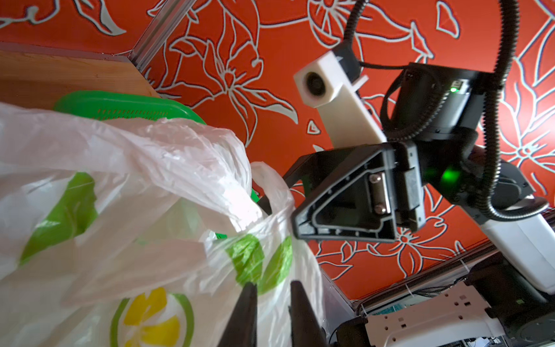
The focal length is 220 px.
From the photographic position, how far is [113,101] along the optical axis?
0.984 ft

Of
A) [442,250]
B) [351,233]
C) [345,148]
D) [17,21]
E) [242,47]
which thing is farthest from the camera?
[442,250]

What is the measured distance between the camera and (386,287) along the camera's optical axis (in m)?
0.751

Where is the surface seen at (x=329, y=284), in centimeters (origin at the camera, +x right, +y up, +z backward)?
(17.4, -35.0, -75.7)

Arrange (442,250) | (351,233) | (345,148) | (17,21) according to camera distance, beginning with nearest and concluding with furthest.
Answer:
(351,233), (345,148), (17,21), (442,250)

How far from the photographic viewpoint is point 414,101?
21.1cm

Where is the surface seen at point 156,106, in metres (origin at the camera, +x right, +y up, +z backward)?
(-0.209, 0.109, -0.374)

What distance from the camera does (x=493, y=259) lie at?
0.321 meters

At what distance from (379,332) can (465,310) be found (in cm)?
14.5

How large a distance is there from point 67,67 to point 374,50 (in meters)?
0.625

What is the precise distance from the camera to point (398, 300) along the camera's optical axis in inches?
28.69

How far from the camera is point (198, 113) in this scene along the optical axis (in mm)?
633

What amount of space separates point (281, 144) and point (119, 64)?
430 millimetres

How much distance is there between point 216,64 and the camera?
579 millimetres

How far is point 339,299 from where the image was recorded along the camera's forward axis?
75.3 centimetres

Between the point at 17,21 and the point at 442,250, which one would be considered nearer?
the point at 17,21

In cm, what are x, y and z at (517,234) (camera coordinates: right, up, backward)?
(26.1, -6.2, -24.5)

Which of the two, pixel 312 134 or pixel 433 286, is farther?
pixel 433 286

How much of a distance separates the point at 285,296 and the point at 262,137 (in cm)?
51.8

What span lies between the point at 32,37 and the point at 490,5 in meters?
0.874

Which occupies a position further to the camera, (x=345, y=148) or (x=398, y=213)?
(x=345, y=148)

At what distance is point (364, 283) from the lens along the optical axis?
75.9cm

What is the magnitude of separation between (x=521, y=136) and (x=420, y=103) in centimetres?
56.6
